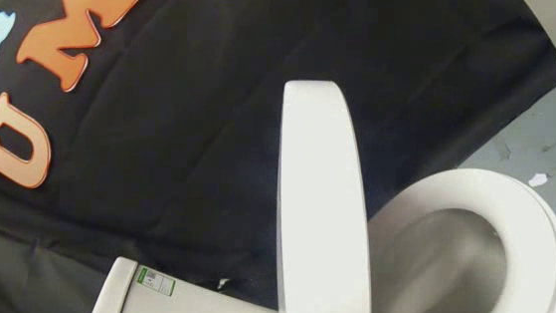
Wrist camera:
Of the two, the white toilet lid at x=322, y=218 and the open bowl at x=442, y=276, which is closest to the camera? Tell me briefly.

The white toilet lid is nearer the lens.

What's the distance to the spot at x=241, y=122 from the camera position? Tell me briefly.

About 93.9 cm from the camera.

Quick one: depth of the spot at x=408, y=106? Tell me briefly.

Its depth is about 92.9 cm.

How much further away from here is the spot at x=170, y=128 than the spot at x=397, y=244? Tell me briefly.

Approximately 46.8 cm.

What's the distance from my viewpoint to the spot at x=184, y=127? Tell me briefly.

It's about 93.1 cm away.

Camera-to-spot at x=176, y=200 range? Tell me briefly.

Looks like 104.9 cm.

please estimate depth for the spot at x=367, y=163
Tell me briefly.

Somewhere near 102.0 cm.

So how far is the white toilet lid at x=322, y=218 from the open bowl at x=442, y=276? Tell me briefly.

Somewhere around 44.7 cm.

